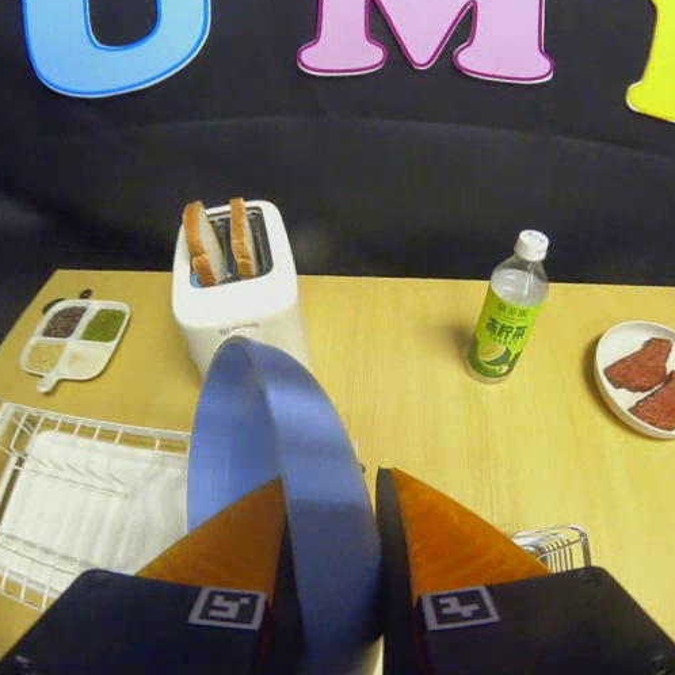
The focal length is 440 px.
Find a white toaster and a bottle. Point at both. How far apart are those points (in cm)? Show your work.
White toaster: at (235, 292), depth ≈ 38.8 cm
Bottle: at (510, 312), depth ≈ 41.6 cm
Difference across the image ≈ 26.1 cm
Depth difference = 41.6 - 38.8 = 2.8 cm
Straight-line distance = √(difference across the image² + depth difference²) = √(26.1² + 2.8²) = 26.2 cm
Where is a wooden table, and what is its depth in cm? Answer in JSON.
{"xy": [449, 447], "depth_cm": 43.1}
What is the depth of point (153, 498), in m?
0.363
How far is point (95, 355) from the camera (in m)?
0.497
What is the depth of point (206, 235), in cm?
42.0
